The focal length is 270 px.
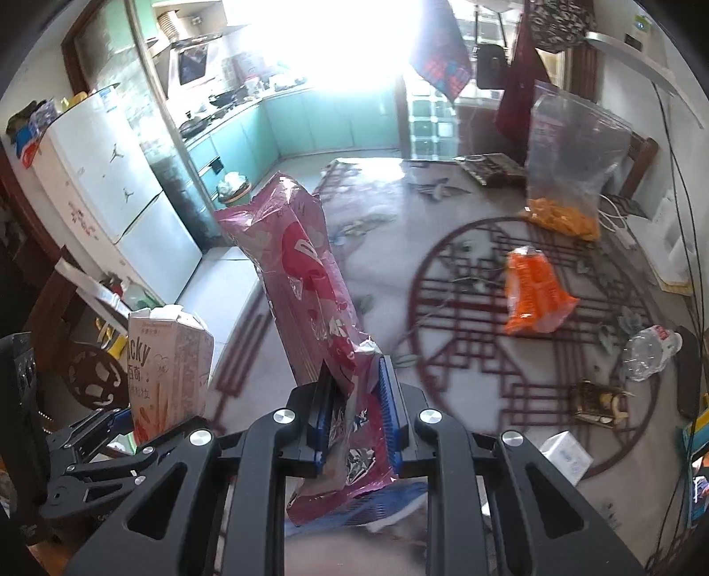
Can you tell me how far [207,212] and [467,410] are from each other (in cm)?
187.8

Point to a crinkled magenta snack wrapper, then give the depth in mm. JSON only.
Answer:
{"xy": [306, 283], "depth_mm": 99}

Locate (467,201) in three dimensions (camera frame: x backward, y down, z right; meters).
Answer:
(-0.465, -0.186, 0.215)

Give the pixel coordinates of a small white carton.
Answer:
(566,456)

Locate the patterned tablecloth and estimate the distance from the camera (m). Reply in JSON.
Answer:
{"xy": [443, 239], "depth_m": 0.410}

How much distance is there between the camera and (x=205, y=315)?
55.93 inches

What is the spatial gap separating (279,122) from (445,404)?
2887mm

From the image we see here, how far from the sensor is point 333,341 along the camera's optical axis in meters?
0.10

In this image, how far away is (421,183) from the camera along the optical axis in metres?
0.52

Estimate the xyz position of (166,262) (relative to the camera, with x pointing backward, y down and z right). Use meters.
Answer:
(-1.433, -0.232, -1.206)

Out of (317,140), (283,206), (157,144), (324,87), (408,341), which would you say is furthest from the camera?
(317,140)

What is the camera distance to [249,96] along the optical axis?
2040mm

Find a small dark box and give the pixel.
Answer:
[597, 401]

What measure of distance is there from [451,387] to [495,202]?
0.38m

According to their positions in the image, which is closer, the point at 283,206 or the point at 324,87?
the point at 283,206

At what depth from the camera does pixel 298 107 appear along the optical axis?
211.0cm

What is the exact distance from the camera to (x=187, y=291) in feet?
5.17

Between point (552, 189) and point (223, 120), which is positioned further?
point (223, 120)

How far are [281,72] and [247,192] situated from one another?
174.8 cm

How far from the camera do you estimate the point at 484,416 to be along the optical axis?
0.24 metres

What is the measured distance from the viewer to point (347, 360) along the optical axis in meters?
0.09

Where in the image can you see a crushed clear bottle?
[647, 349]

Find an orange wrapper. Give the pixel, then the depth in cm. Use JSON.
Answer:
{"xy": [536, 292], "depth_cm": 27.9}
